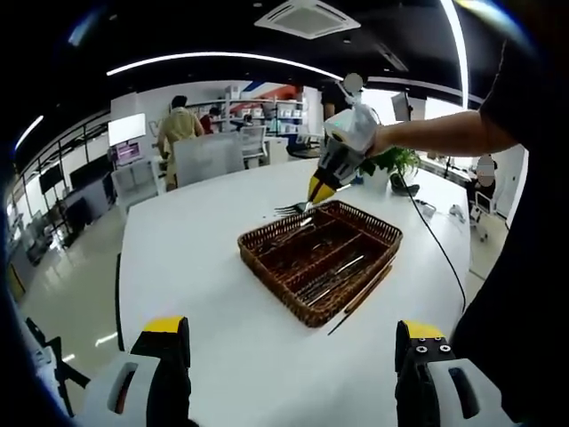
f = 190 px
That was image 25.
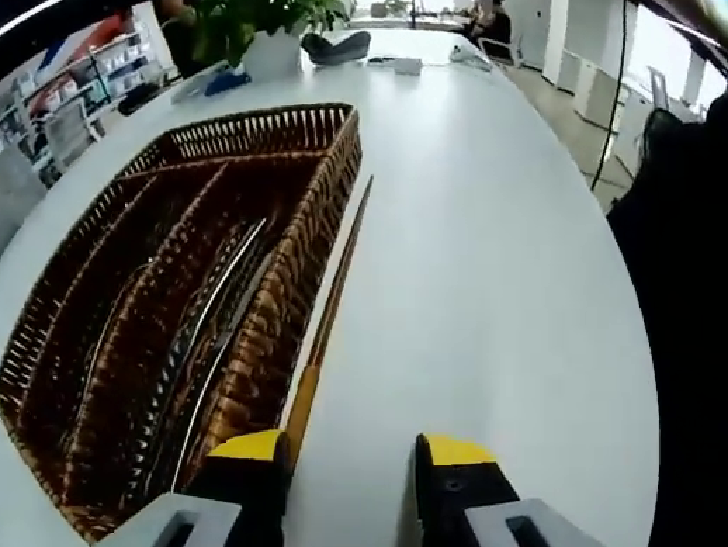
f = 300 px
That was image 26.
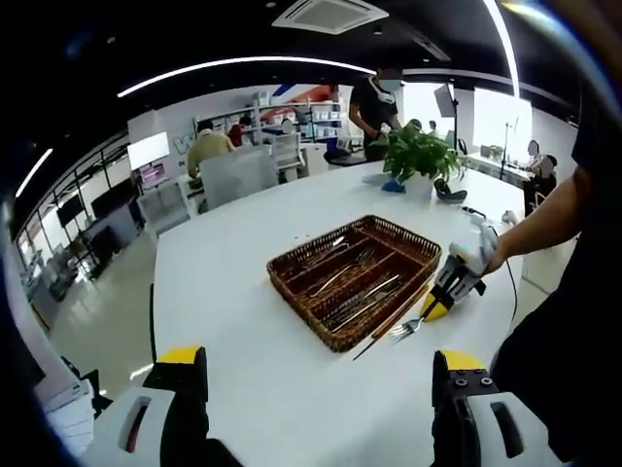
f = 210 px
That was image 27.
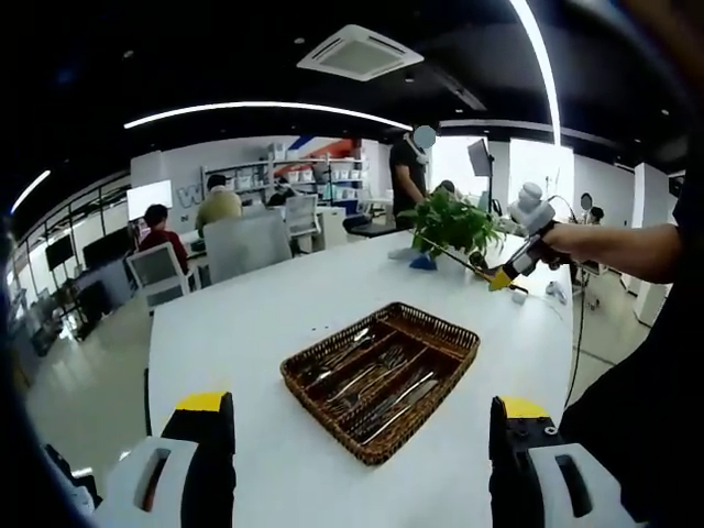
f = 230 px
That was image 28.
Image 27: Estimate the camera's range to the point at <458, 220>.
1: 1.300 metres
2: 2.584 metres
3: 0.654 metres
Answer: 3
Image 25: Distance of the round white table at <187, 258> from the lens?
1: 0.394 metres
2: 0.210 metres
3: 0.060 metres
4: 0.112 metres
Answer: 1
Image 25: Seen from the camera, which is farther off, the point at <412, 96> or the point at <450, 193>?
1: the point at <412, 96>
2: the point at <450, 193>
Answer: 1
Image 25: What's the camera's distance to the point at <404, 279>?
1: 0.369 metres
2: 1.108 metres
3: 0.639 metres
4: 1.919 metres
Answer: 1
